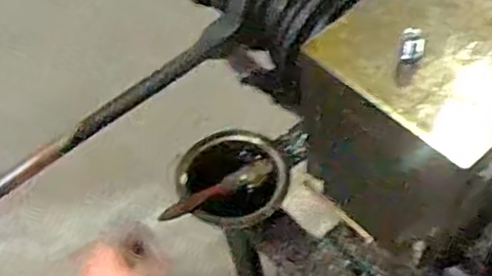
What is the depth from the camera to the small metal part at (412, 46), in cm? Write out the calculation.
Opposite edges: (412, 27), (412, 64)
Actual size parallel to the image plane ≈ 2.9 cm
Size in the image = 64 - 27 = 37 px
Focal length ≈ 610 px
Depth = focal length * actual size / size in the image = 610 * 2.9 / 37 = 47.8 cm
